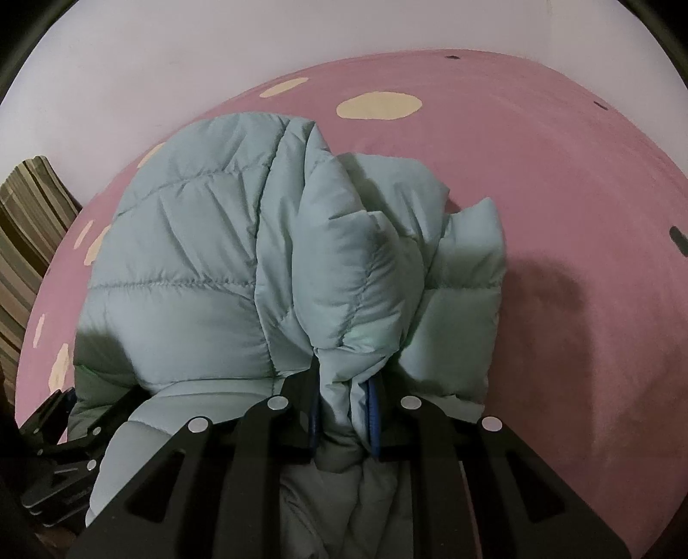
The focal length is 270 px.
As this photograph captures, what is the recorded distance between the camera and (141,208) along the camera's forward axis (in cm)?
10.0

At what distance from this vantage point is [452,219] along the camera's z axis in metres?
0.112

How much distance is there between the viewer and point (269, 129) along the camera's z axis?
10.2 centimetres

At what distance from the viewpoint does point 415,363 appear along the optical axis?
3.49 inches

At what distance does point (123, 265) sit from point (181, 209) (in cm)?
4.5

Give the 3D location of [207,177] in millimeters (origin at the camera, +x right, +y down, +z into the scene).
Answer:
(-61, -48, 100)

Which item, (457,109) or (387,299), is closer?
(387,299)

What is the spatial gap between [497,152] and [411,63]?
35.2 centimetres

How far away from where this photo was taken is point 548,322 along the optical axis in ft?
0.335

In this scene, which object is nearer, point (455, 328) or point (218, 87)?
point (455, 328)

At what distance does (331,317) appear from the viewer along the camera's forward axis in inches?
3.22

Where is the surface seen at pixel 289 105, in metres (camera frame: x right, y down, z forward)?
(-0.085, -0.277, 0.331)

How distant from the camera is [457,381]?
8.9 cm

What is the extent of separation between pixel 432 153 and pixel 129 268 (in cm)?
22.4

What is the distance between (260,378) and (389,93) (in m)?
0.362

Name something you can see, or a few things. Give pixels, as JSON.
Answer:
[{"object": "striped cloth", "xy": [30, 224]}]

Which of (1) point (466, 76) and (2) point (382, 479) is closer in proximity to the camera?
(2) point (382, 479)

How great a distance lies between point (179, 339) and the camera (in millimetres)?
99
